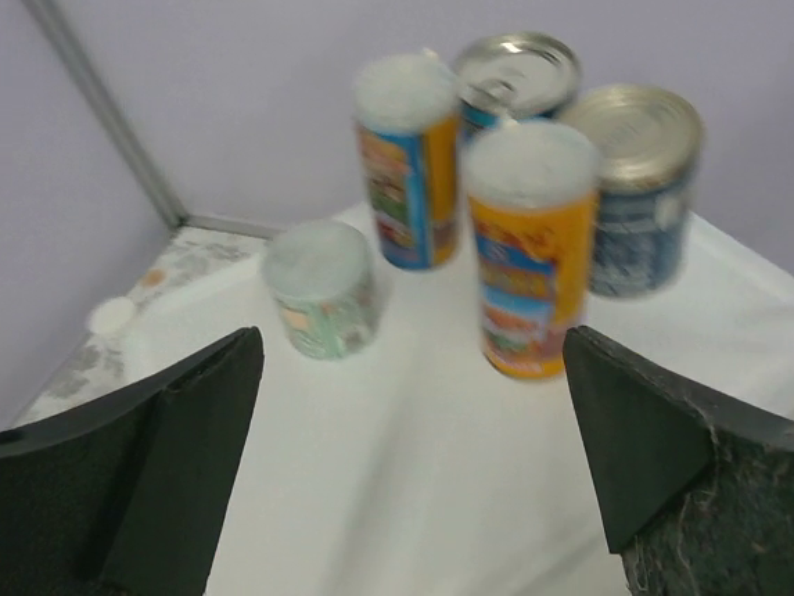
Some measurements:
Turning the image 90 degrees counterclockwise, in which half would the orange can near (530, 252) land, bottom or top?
top

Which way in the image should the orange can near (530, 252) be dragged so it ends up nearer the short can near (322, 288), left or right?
left

